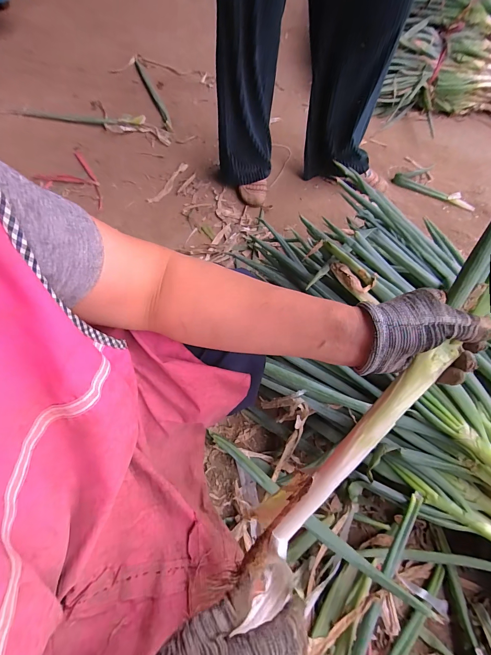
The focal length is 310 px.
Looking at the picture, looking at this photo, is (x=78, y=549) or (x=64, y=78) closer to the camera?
(x=78, y=549)

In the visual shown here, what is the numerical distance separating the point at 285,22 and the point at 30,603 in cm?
207.4

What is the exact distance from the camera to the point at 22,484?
218mm

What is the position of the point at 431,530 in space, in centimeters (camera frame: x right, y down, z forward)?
(39.2, 42.7, 64.7)

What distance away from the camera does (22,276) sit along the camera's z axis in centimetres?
17.2

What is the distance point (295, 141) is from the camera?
112.9 centimetres

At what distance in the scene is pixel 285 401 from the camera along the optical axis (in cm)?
58.5

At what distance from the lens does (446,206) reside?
1.051 meters

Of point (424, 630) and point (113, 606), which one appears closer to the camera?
point (113, 606)

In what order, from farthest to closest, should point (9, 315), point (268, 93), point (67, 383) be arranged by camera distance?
point (268, 93), point (67, 383), point (9, 315)

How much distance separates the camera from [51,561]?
0.835 feet

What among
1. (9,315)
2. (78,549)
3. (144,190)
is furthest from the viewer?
(144,190)

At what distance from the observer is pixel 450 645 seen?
57.3 centimetres

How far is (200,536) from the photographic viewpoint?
397 millimetres

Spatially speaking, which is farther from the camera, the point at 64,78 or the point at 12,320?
the point at 64,78

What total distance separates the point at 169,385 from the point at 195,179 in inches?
34.16

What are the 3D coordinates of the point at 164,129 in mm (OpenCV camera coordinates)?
(-294, -723, 1120)

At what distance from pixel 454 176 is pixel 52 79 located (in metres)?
1.622

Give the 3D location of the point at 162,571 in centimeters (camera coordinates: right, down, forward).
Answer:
(-9.7, 28.6, 36.1)

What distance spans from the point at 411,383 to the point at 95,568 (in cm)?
37.0

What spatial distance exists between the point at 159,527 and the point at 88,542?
11.8 cm

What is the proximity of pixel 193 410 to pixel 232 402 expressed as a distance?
4.7cm

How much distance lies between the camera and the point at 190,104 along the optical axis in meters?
1.174
